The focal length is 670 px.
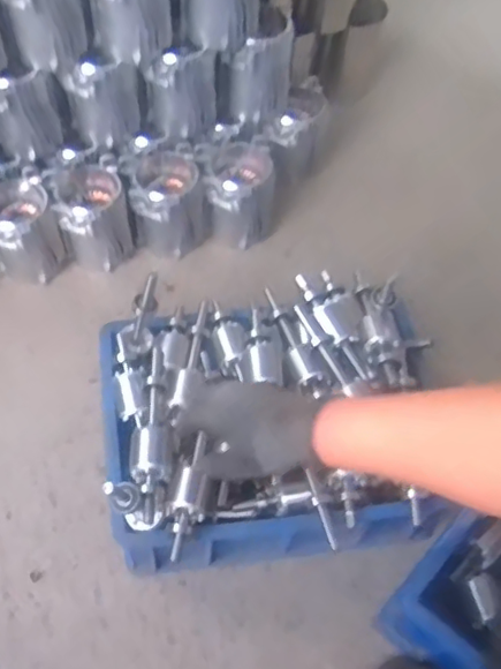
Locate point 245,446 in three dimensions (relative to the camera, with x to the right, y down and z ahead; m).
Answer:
(-0.005, 0.105, 0.615)

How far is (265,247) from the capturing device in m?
1.140

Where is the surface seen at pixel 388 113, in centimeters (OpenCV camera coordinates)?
(29.0, -46.9, 150.3)

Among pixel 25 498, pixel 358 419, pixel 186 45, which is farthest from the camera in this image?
pixel 186 45

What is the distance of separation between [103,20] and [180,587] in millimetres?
740

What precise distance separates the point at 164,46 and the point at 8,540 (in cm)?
69.3

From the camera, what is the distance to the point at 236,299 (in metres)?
1.080

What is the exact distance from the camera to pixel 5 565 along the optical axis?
2.632ft

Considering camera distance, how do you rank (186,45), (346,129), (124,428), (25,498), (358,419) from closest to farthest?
(358,419) < (124,428) < (25,498) < (186,45) < (346,129)

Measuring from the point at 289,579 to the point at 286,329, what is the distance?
0.307 metres

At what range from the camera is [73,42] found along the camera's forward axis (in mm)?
906

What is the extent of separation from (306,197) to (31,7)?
0.541 metres

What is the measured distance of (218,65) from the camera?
1.039 metres

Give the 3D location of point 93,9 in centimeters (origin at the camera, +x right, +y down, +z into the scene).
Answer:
(-20.9, -42.7, 90.0)

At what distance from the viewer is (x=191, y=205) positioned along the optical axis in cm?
106.8

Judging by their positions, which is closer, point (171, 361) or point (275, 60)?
point (171, 361)

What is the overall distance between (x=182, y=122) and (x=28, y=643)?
764 millimetres

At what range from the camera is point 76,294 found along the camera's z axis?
1.041 m

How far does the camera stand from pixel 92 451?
2.970 feet

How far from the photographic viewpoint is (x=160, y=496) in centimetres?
70.3

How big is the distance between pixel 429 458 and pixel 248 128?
73.6 centimetres

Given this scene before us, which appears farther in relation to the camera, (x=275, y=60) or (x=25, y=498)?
(x=275, y=60)

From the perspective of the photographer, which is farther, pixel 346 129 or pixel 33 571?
pixel 346 129
